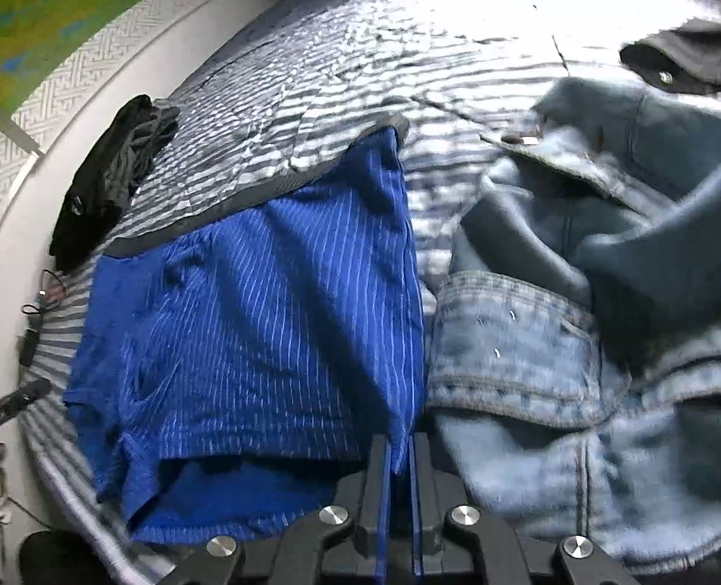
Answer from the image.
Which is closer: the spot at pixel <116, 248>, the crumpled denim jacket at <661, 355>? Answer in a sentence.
Of the spot at pixel <116, 248> and the crumpled denim jacket at <661, 355>, nearest the camera position is the crumpled denim jacket at <661, 355>.
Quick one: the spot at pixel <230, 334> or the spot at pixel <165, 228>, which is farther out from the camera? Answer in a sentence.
Checking the spot at pixel <165, 228> against the spot at pixel <230, 334>, the farther from the camera turns out to be the spot at pixel <165, 228>.
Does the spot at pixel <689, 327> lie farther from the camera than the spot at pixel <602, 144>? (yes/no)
no
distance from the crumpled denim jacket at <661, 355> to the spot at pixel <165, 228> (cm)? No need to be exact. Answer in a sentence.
Going straight from the crumpled denim jacket at <661, 355> to the spot at pixel <165, 228> covers 41 cm.
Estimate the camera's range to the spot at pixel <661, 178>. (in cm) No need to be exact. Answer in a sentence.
Along the camera's viewing axis, the spot at pixel <661, 178> is 11 cm out.
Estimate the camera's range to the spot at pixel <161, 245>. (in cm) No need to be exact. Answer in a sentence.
The photo places the spot at pixel <161, 245> at a depth of 32 cm.
